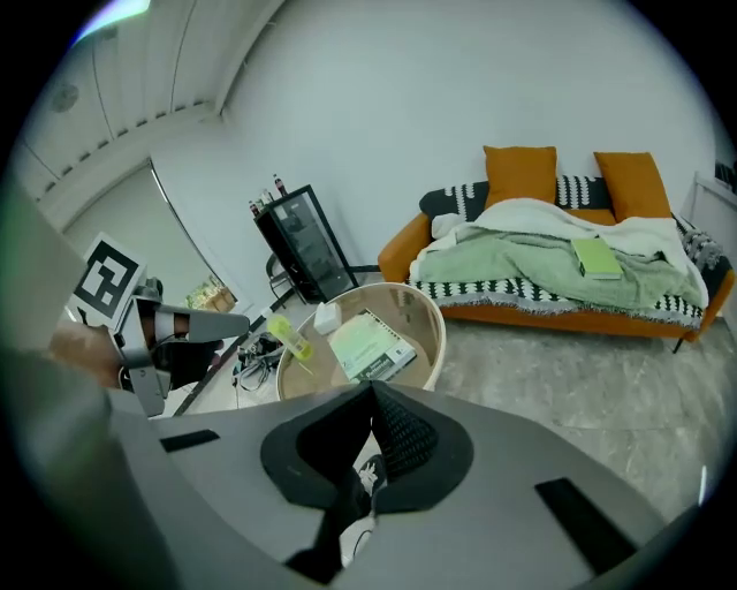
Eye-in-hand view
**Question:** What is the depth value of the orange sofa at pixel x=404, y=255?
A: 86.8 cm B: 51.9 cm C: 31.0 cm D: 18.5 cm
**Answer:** A: 86.8 cm

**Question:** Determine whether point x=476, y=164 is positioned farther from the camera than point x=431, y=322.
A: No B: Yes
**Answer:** B: Yes

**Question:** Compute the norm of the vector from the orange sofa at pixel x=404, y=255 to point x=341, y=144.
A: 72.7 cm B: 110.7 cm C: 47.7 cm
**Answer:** B: 110.7 cm

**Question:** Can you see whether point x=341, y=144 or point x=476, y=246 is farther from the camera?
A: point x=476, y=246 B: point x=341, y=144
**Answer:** B: point x=341, y=144

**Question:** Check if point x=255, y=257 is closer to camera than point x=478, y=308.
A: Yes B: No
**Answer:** B: No

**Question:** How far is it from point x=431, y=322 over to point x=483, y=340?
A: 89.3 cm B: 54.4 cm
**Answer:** B: 54.4 cm

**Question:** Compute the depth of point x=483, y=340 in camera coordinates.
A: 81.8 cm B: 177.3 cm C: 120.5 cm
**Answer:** A: 81.8 cm

